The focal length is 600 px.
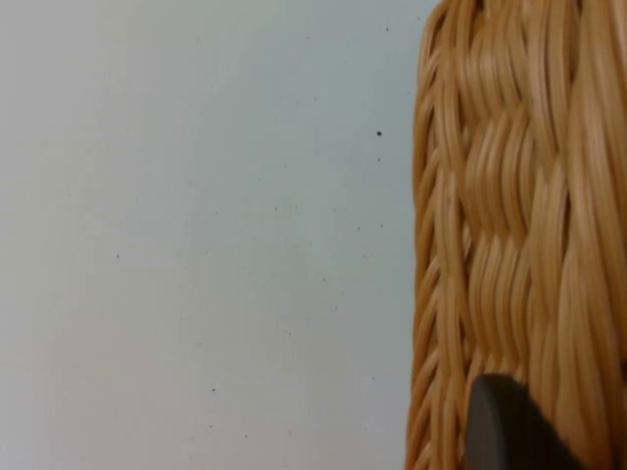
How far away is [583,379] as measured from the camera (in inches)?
3.28

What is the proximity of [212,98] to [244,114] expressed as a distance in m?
0.016

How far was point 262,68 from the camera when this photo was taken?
28.2cm

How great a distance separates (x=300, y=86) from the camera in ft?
0.955

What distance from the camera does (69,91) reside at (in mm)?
238

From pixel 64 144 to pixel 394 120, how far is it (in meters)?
0.161

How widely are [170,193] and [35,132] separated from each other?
2.15 inches

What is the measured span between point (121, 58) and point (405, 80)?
145 millimetres

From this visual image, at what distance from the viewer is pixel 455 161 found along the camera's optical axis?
0.107 metres

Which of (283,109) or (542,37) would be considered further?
(283,109)

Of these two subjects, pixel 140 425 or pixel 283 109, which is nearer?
pixel 140 425

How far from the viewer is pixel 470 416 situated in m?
0.104

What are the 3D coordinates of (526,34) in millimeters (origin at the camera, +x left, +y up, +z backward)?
(-35, 35, -100)

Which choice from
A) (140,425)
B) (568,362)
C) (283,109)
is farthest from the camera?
(283,109)

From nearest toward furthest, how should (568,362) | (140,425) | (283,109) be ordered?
1. (568,362)
2. (140,425)
3. (283,109)

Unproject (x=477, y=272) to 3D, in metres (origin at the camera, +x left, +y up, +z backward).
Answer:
(-0.027, -0.005, -0.103)

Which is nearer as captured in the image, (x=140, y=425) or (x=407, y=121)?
(x=140, y=425)

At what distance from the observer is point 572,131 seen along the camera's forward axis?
0.089 m

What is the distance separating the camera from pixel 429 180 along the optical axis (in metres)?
0.113

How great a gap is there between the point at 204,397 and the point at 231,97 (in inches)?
5.19

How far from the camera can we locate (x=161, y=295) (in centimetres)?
24.4

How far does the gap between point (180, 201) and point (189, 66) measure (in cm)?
6.1

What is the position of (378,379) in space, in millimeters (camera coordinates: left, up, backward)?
(-29, -64, -288)
